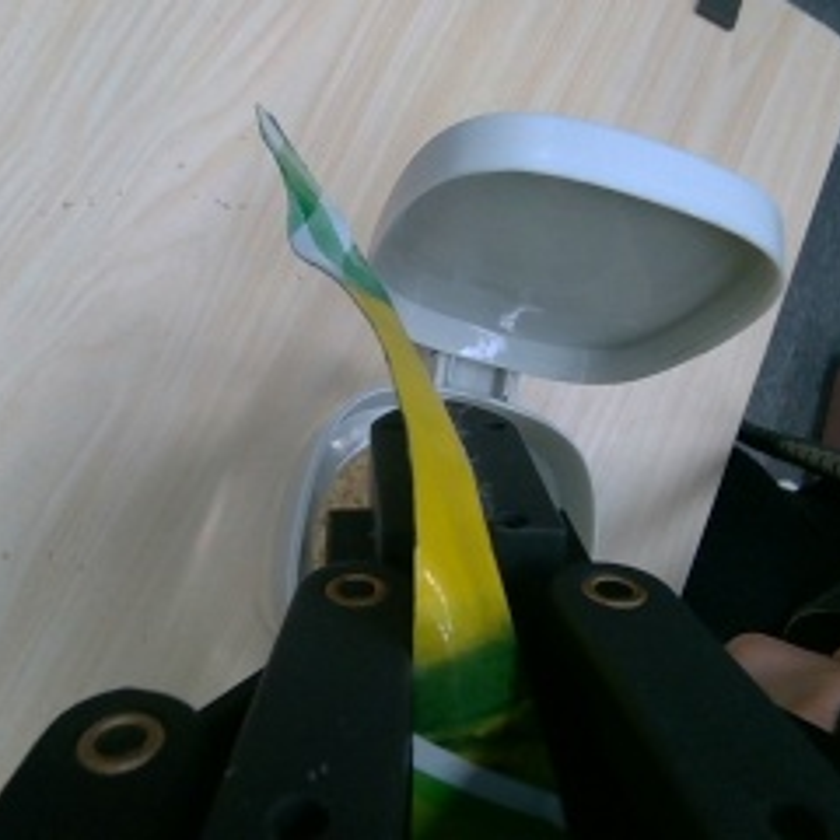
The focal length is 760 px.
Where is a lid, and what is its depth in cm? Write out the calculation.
Location: (579, 250)
Endpoints: (388, 210), (774, 296)
Size in pixels = sqrt((774 - 388)^2 + (296 - 210)^2) = 395 px
Actual size: about 7.2 cm
Depth = focal length * actual size / size in pixels = 760 * 7.2 / 395 = 13.9 cm
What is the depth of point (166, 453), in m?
0.271
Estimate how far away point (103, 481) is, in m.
0.265
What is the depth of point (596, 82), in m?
0.346
